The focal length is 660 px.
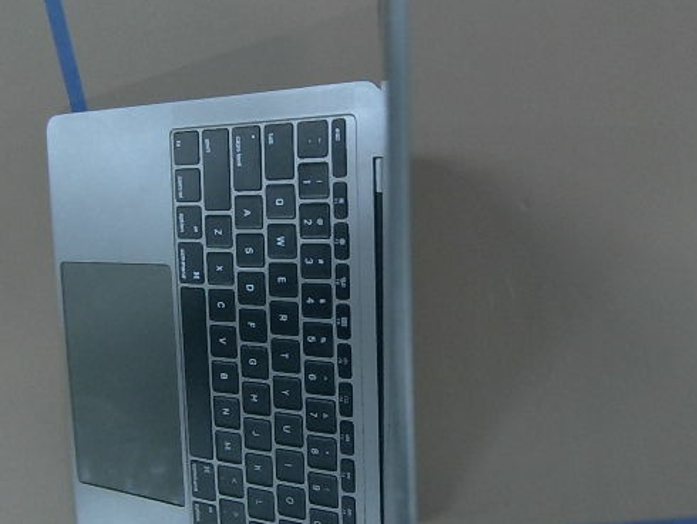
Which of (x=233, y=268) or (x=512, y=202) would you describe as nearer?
(x=233, y=268)

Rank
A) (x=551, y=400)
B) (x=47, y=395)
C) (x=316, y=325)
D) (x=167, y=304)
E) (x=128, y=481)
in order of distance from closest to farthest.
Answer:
(x=316, y=325) → (x=167, y=304) → (x=128, y=481) → (x=551, y=400) → (x=47, y=395)

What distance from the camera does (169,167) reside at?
303mm

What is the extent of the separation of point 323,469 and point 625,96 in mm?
237

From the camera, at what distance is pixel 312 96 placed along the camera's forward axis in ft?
0.895

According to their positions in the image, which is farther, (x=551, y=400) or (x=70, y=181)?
(x=551, y=400)

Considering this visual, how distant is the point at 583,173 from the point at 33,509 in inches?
16.20

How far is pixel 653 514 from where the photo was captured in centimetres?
37.1

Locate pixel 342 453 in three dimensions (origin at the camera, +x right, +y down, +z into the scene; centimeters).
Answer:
(-0.3, 8.3, 28.4)

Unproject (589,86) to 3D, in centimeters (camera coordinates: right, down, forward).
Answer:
(12.3, -9.0, 33.9)

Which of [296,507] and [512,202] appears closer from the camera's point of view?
[296,507]

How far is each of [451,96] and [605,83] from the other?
0.078 metres

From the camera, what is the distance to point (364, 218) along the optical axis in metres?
0.270

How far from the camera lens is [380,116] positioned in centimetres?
26.6

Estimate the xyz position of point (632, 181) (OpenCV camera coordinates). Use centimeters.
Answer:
(14.7, -4.2, 34.3)

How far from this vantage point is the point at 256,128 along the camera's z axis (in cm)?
28.4

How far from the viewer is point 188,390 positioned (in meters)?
0.313

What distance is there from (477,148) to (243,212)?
13.7cm

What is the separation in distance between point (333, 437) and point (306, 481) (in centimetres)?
2.6

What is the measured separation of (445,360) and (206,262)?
0.154 metres

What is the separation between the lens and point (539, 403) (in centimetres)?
37.2

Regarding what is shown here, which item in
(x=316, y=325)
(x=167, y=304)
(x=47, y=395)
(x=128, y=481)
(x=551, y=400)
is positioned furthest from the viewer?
(x=47, y=395)

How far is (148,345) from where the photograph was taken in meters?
0.319
